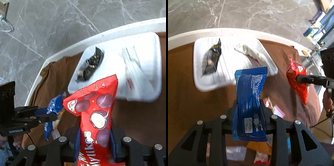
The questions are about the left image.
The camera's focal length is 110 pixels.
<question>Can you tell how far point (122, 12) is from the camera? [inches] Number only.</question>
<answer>9.3</answer>
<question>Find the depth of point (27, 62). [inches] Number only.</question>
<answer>24.1</answer>
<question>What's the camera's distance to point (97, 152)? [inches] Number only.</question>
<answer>3.1</answer>
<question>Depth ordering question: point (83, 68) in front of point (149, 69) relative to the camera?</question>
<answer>no</answer>
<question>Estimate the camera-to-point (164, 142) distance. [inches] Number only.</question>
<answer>4.9</answer>
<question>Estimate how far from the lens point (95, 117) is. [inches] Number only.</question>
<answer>3.5</answer>
